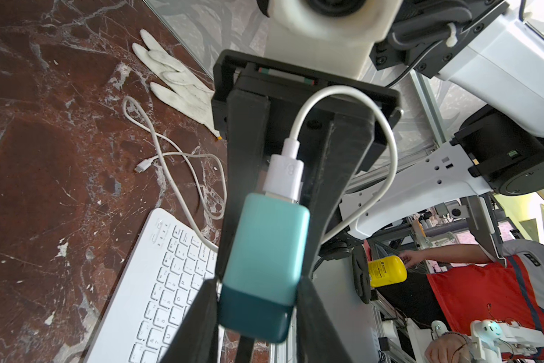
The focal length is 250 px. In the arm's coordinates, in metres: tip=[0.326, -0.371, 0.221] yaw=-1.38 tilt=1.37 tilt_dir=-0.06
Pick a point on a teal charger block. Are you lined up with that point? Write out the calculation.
Teal charger block: at (263, 270)
Spot straight below the gripper: (258, 291)
Offset right in the image ≈ -0.011 m (as if seen from straight overhead; perspective puts the point's pixel right of the landing spot)
Offset up in the image ≈ 0.002 m
Image right, in the arm's axes = (cos(yaw), sin(yaw)) = (cos(-1.38), sin(-1.38)) = (0.190, -0.982)
Image up, in the arm's axes = (-sin(yaw), cos(yaw)) = (0.982, 0.190)
Move = offset right × image right + offset up × image up = -0.011 × (0.190, -0.982) + 0.002 × (0.982, 0.190) = (0.000, 0.011) m
New position = tip + move = (0.326, -0.371) + (0.000, 0.011) = (0.326, -0.360) m
Distance to move = √(0.000² + 0.011²) = 0.011 m
Lined up (within 0.02 m)? 0.011 < 0.02, so yes
